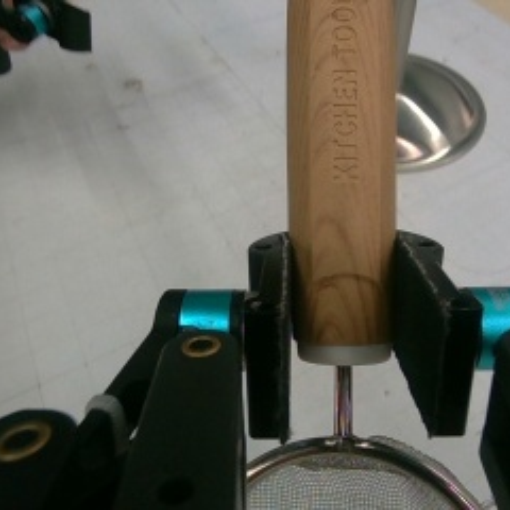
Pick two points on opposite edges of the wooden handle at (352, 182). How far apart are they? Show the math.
True span ≈ 2.2 cm
Endpoints: (290, 182), (394, 182)
Span in pixels = 394 − 290 = 104 px
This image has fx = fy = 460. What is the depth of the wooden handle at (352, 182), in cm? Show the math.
Depth = focal length × true span / span in pixels = 460 × 2.2 / 104 = 9.7 cm
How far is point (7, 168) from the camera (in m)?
0.325
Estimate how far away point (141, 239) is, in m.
0.284
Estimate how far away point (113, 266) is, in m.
0.272
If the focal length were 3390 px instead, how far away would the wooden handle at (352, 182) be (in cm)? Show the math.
Depth = focal length × true span / span in pixels = 3390 × 2.2 / 104 = 71.7 cm
